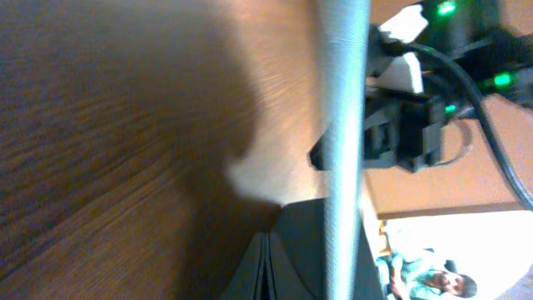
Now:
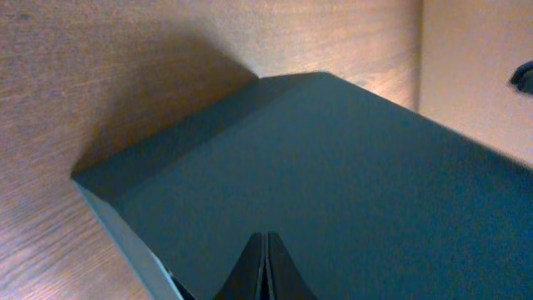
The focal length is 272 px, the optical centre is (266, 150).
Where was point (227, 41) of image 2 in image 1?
[246, 194]
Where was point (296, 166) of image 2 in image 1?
out of view
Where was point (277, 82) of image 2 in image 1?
[313, 224]
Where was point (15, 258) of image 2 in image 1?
out of view
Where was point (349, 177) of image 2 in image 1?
out of view
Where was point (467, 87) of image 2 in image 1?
hidden
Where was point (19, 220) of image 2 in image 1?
out of view
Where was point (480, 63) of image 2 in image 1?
hidden
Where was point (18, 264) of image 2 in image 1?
out of view
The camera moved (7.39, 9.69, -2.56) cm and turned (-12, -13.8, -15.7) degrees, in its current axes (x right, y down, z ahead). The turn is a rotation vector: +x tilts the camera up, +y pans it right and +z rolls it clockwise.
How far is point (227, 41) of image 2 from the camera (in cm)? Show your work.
Match in image 1: (246, 194)
Lens distortion: small
Corrected for the turn = (246, 194) rotated by (12, 13.8, 15.7) degrees = (308, 139)
Parallax in y = 139 - 41 = 98 px
Pixels from centre = 139 - 150 = -11 px
Depth = (focal length * move down - pixels from centre * move ahead) / parallax = (272 * 9.69 - (-11) * (-2.56)) / 98 = (2635.68 - 28.16) / 98 = 2607.52 / 98 = 26.6 cm
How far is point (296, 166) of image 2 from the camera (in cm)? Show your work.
Match in image 1: out of view, so can't triangulate
Depth ≈ 15.9 cm
